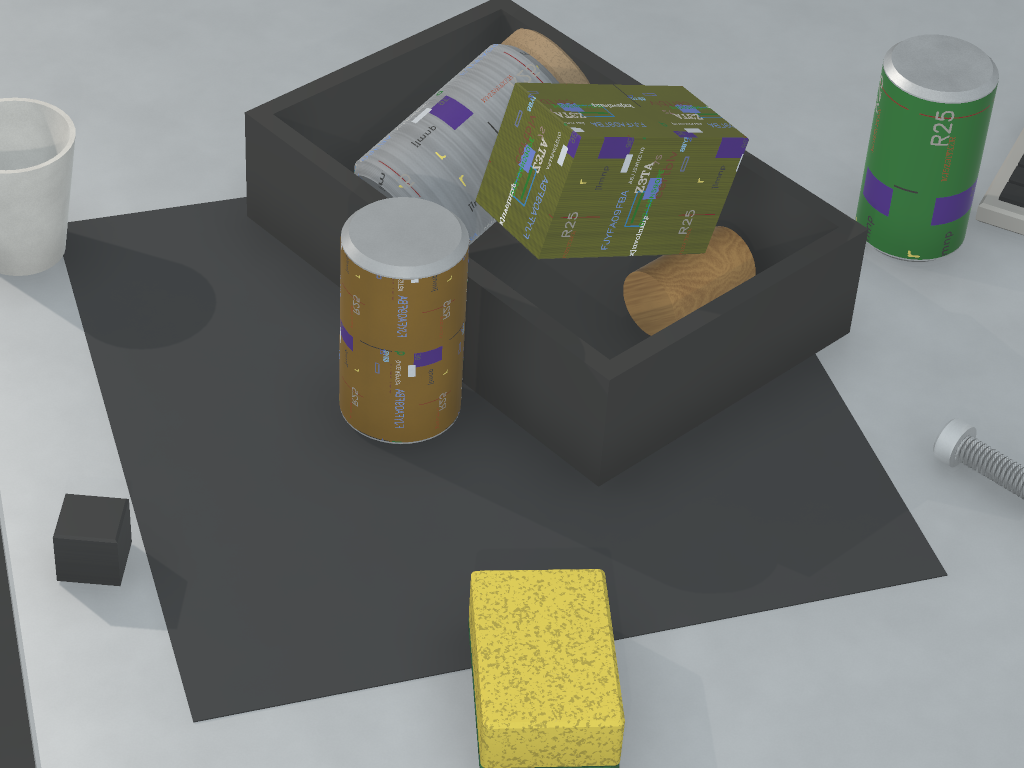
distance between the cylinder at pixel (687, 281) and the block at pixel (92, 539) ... 37 centimeters.
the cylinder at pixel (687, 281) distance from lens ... 141 centimeters.
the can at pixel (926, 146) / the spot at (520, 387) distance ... 28 centimeters.
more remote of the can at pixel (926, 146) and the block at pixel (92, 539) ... The can.
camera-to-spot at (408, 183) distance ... 139 centimeters.
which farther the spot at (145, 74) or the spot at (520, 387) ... The spot at (145, 74).
